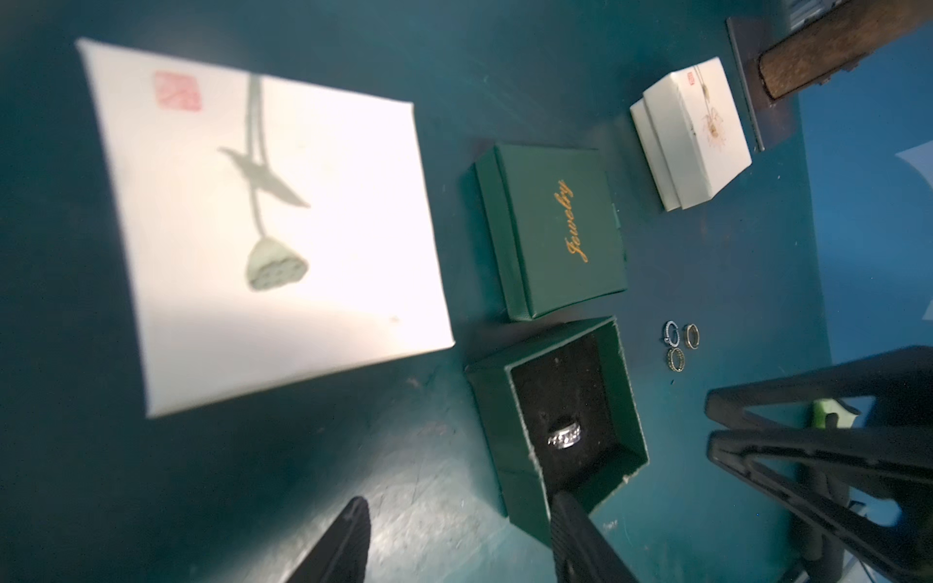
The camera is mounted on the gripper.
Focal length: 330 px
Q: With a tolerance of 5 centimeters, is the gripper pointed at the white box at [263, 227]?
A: no
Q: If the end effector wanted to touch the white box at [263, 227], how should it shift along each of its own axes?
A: left 6.3 centimeters, up 6.3 centimeters and forward 4.0 centimeters
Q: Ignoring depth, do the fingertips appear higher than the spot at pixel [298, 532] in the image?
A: yes
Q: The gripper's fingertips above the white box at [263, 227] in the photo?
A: no
